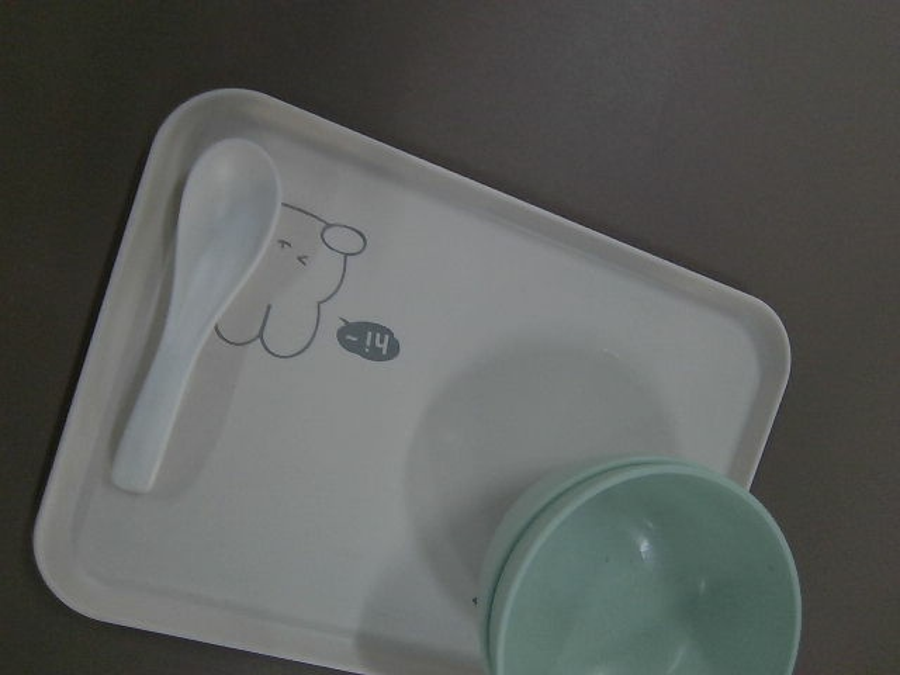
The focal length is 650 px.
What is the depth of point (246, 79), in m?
0.268
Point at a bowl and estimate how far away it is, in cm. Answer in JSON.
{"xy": [654, 568], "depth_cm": 30.6}
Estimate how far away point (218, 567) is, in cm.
28.5
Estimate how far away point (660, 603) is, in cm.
30.6
